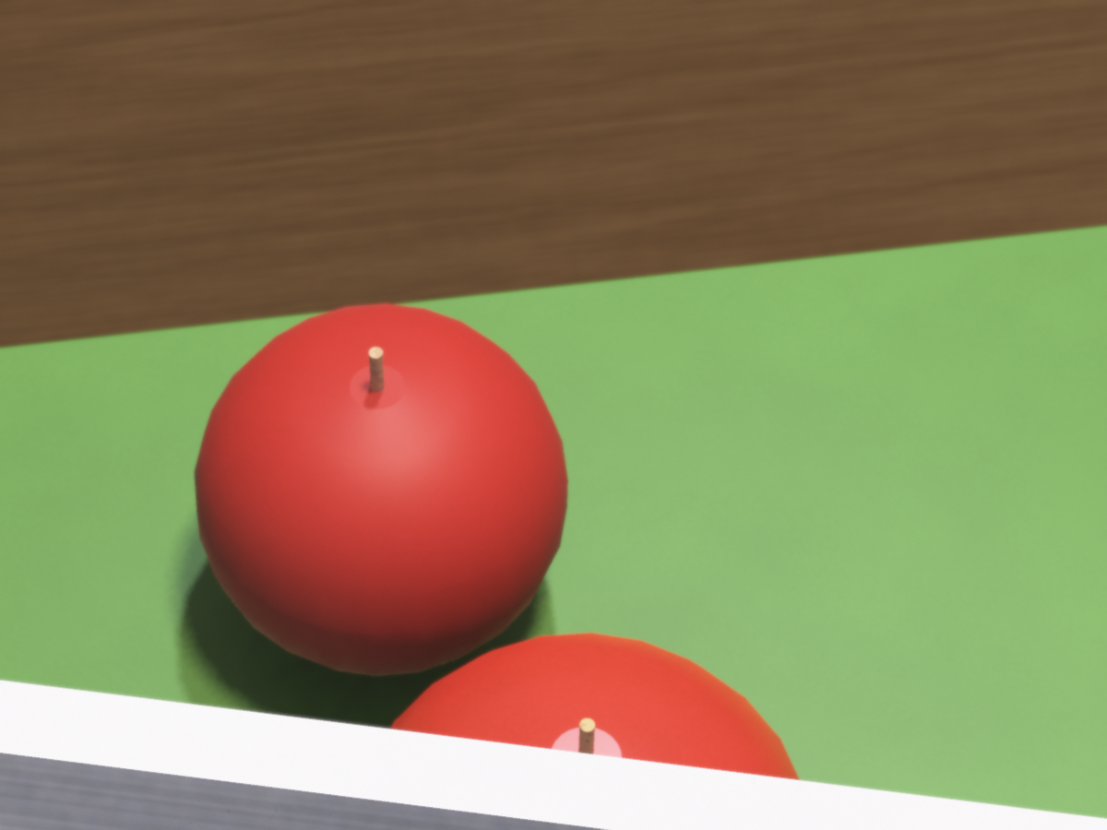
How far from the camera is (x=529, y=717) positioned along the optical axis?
0.596 meters

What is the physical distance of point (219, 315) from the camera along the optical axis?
1.074 meters

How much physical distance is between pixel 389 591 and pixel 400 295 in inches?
17.38

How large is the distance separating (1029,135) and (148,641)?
1.474ft

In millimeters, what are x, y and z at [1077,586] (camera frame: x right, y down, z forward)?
(101, 33, 701)

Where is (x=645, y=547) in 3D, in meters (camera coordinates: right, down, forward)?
(0.018, 0.026, 0.705)

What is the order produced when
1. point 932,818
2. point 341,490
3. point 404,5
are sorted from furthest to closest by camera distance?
point 404,5, point 341,490, point 932,818

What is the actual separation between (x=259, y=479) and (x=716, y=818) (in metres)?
0.192

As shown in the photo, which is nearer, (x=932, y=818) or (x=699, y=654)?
(x=932, y=818)

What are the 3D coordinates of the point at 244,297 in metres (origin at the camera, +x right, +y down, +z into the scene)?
(-0.091, -0.035, 1.069)

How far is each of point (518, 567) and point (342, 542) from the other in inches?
1.36

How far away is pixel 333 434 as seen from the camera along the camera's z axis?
0.643 meters

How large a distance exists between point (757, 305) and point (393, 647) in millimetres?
129

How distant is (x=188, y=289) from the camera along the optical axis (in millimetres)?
1062

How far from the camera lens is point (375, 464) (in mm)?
640

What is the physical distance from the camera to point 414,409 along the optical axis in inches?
25.41

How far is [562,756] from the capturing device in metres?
0.479

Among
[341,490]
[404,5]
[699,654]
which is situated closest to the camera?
[341,490]

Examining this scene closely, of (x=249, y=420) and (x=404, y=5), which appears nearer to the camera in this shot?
(x=249, y=420)

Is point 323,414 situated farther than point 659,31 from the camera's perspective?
No

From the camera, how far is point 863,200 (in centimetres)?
107.6

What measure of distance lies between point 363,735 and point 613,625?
21.6 centimetres

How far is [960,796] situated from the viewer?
67.3 centimetres
